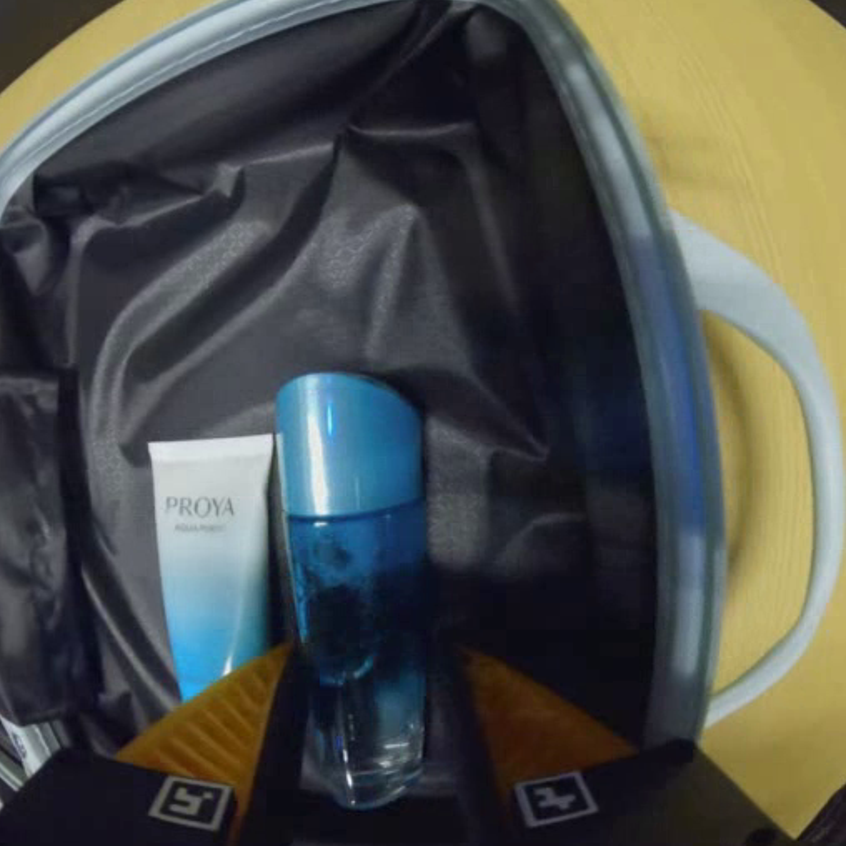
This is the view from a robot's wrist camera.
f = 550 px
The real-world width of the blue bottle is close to 0.036 m.
